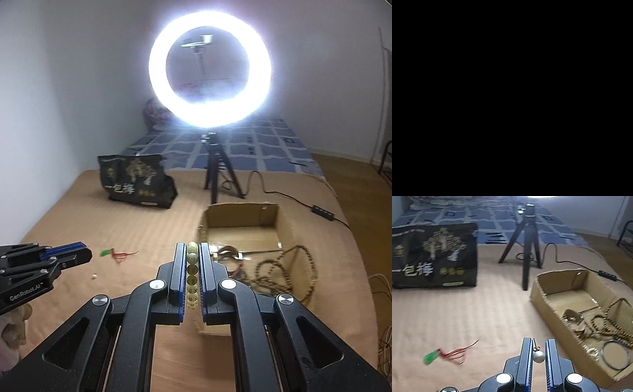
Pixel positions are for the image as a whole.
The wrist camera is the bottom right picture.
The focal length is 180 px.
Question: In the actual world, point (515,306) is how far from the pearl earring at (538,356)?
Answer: Best guess: 27.0 centimetres.

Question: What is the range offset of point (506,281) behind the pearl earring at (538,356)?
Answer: Something like 33.5 centimetres.

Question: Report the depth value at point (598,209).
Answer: I'd estimate 168.4 centimetres.

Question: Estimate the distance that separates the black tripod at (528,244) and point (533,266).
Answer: Around 12.1 centimetres.

